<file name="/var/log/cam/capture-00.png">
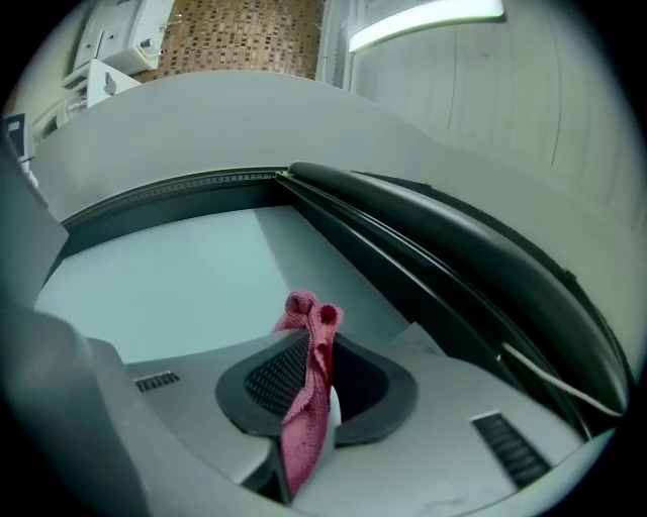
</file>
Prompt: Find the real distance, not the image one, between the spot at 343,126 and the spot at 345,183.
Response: 39.9 centimeters

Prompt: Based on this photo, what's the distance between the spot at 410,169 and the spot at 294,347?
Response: 92.1 centimeters

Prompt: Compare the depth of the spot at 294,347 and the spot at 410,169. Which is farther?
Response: the spot at 410,169

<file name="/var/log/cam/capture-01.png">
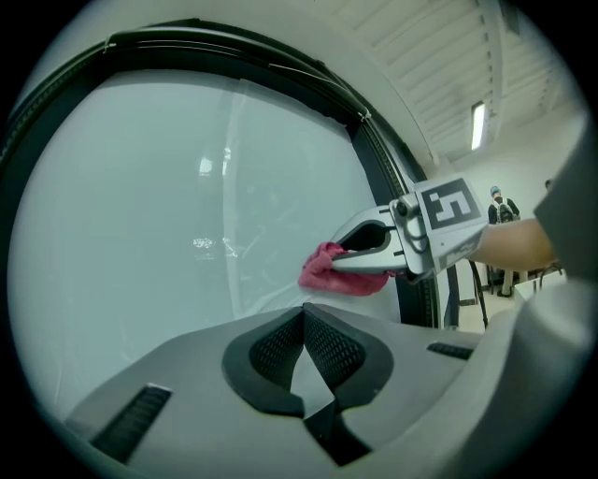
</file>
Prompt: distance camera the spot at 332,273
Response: 18.1 centimeters

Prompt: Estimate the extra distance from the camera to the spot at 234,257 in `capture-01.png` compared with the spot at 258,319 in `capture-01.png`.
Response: 6.8 centimeters

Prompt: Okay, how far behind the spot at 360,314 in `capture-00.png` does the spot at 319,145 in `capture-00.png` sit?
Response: 27.4 centimeters

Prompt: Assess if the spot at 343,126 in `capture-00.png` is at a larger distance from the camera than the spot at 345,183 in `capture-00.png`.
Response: yes

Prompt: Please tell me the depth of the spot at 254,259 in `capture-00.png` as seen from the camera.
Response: 19.9 centimeters

